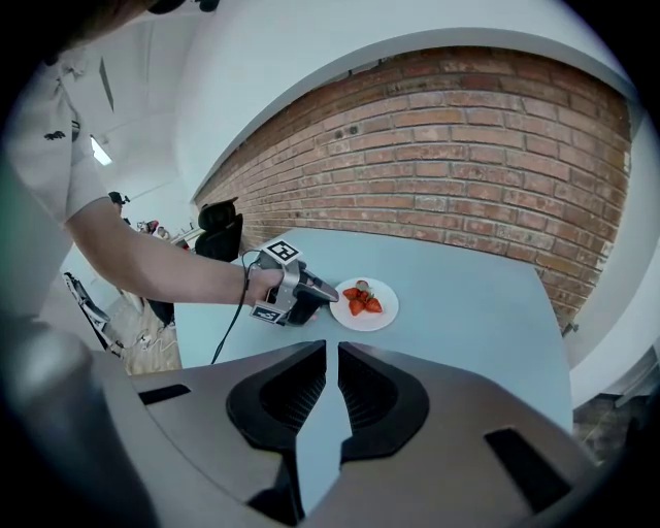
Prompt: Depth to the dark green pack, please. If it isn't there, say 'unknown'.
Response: unknown

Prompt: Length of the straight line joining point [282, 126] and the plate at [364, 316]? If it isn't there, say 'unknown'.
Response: 967 millimetres

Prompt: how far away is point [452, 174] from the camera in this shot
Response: 382 millimetres

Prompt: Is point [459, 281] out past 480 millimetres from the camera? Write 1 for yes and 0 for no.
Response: 0

